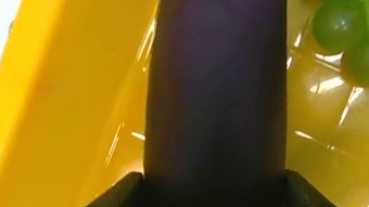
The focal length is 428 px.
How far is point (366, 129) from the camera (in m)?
0.165
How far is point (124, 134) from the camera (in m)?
0.172
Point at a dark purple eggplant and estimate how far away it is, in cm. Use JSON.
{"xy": [218, 69], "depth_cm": 10.8}
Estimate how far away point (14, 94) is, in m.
0.115
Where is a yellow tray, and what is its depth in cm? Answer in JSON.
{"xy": [35, 134], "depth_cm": 12.6}
